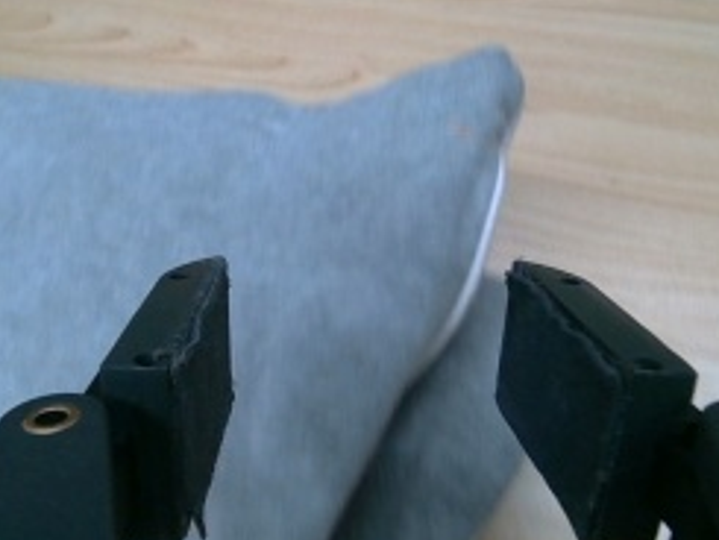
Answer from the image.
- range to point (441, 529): 15.7 centimetres
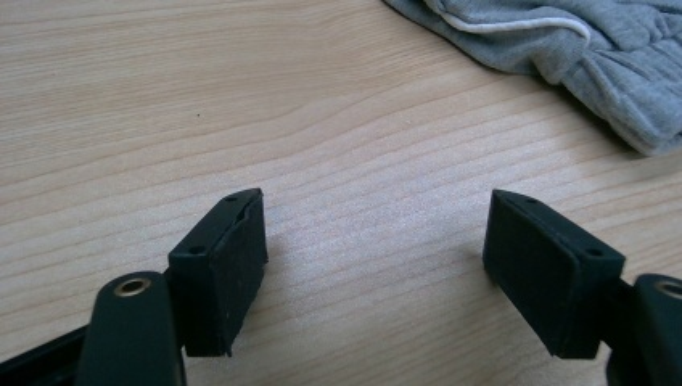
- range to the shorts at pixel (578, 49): 13.0 centimetres
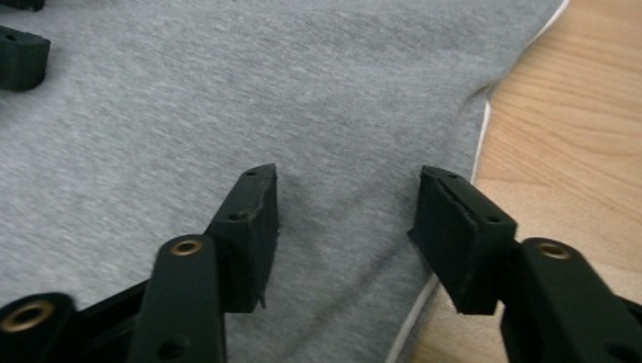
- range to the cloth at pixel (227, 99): 11.5 centimetres
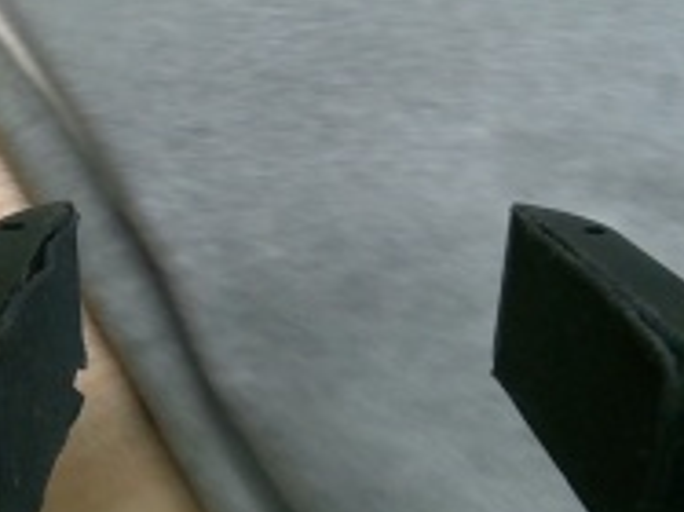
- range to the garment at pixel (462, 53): 17.1 centimetres
